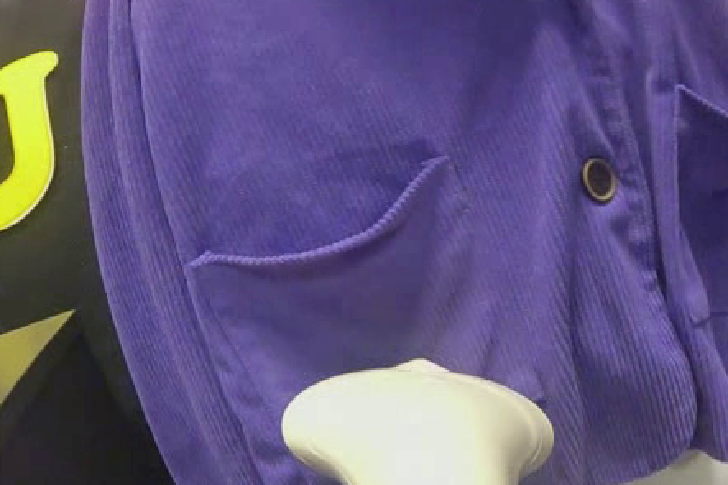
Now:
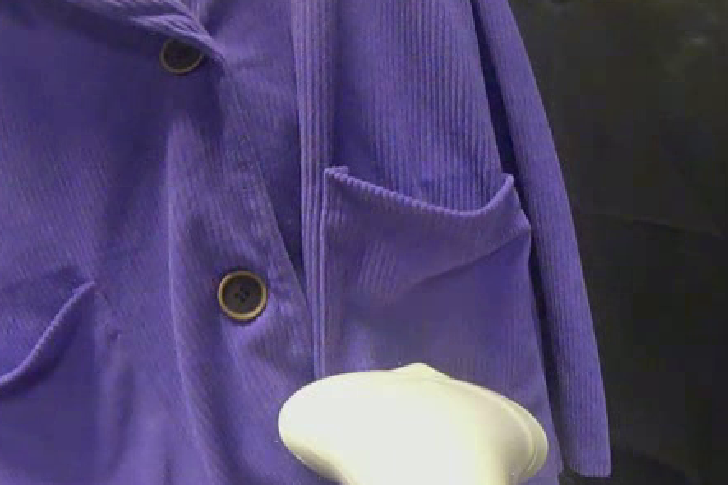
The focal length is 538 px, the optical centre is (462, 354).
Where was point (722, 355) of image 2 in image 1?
out of view
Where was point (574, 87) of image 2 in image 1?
hidden
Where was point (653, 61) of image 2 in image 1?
out of view
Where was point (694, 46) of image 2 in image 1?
out of view
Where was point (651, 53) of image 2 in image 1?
out of view
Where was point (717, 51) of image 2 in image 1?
out of view
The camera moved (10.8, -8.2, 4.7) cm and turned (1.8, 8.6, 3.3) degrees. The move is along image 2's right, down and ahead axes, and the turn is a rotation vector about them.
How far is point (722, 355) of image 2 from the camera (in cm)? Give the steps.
Match in image 1: out of view, so can't triangulate
Depth ≈ 62.2 cm
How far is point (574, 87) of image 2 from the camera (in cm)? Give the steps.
Match in image 1: hidden, so can't triangulate
Depth ≈ 68.6 cm
